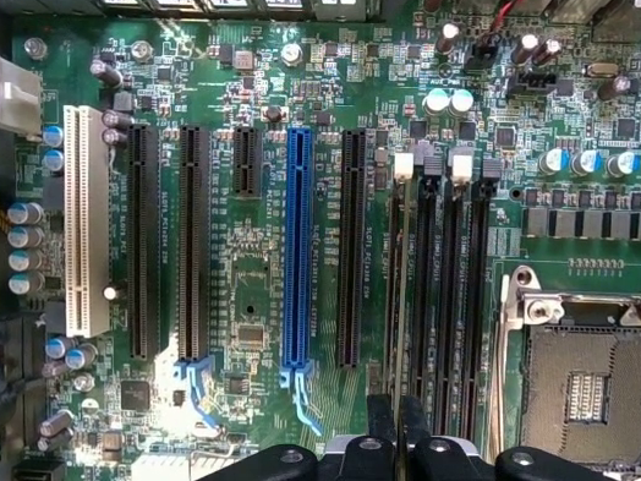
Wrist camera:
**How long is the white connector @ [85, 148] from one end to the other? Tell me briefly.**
The longest measurement of the white connector @ [85, 148] is around 8.3 cm.

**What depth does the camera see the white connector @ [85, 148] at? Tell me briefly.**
The distance from the camera to the white connector @ [85, 148] is 17.2 cm.

